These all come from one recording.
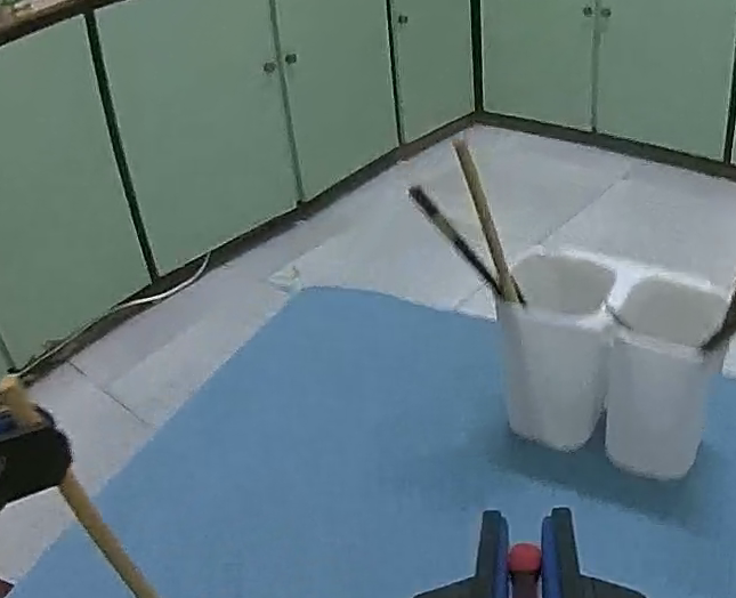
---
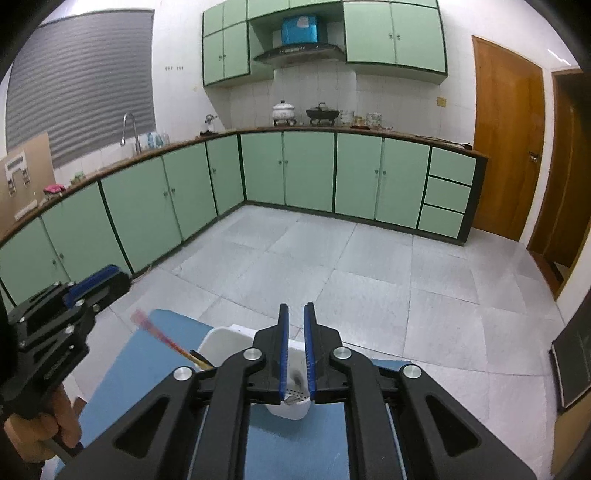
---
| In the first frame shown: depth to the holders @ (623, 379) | 41 centimeters. |
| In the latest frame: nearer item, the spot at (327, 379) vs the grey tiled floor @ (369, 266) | The spot at (327, 379). |
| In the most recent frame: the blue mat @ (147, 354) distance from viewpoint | 36 centimeters. |
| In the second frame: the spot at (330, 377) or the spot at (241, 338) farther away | The spot at (241, 338). |
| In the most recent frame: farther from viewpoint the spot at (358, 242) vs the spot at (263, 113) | The spot at (263, 113). |
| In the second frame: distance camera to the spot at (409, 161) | 144 centimeters. |
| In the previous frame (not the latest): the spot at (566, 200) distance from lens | 192 centimeters. |
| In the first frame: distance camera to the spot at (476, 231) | 183 centimeters. |
